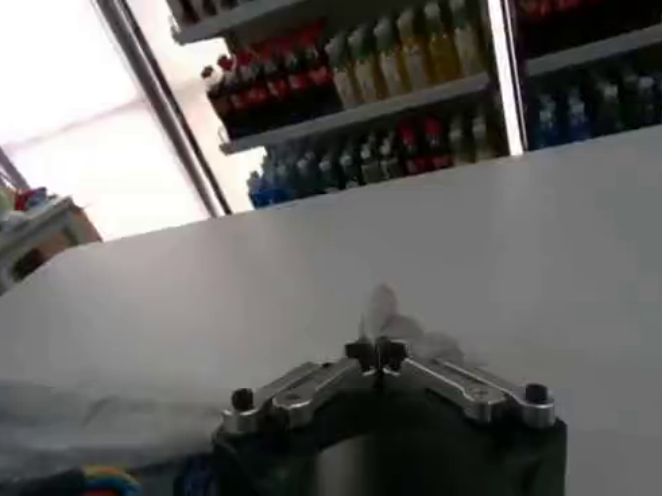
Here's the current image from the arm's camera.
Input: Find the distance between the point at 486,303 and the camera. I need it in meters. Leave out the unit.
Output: 0.359
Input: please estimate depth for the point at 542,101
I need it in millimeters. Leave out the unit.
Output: 1274
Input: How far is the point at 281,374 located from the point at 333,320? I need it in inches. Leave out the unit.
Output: 2.7
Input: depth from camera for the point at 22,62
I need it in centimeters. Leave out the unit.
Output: 241.0
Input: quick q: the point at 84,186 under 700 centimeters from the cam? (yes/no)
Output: yes
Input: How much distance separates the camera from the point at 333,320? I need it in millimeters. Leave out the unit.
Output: 414
